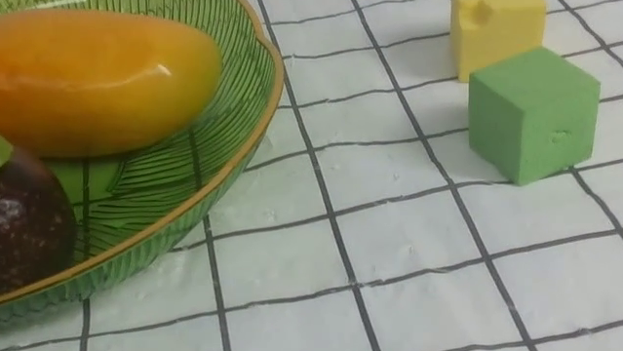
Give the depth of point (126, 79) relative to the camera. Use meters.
Approx. 0.347 meters.
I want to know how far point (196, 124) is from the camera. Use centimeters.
Approx. 39.7 centimeters.
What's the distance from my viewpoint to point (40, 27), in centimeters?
Approx. 35.5 centimeters.
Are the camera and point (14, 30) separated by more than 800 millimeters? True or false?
False.
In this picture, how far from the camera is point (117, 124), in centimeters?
Approx. 35.1 centimeters.
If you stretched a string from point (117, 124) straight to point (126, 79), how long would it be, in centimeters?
Approx. 1.8 centimeters.
